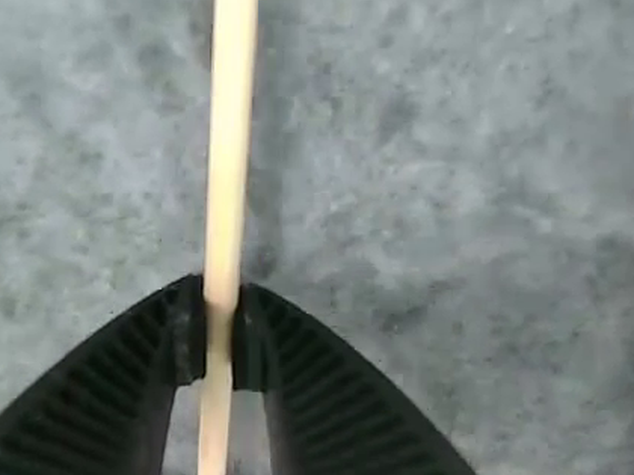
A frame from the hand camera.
The camera sees the spot at (449, 27) at a depth of 0.102 m.
The range from the camera to the spot at (239, 17) is 0.096 m.
The spot at (15, 26) has a depth from the camera of 0.098 m.
The distance from the camera to the spot at (529, 391) is 0.138 m.
In this photo, of the spot at (302, 416) and the spot at (58, 257), the one closer to the camera is the spot at (302, 416).
The photo places the spot at (593, 193) at a depth of 0.117 m.
As the crow flies, the spot at (239, 17) to the spot at (593, 193) is 0.066 m.
